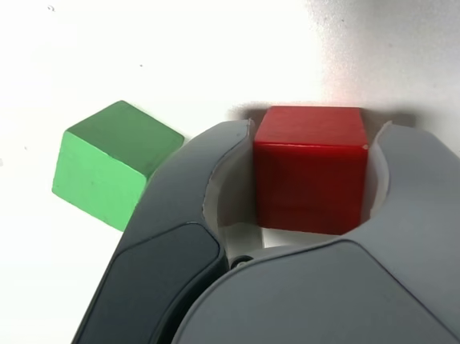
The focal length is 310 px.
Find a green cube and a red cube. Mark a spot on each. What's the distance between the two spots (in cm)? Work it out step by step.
Green cube: pixel (110, 152), depth ≈ 13.2 cm
Red cube: pixel (310, 150), depth ≈ 10.7 cm
Difference in the image plane ≈ 8.0 cm
Depth difference = 13.2 - 10.7 = 2.5 cm
Straight-line distance = √(difference in the image plane² + depth difference²) = √(8.0² + 2.5²) = 8.4 cm
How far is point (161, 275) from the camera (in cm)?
6.4
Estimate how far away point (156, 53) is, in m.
0.14
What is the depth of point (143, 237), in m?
0.07
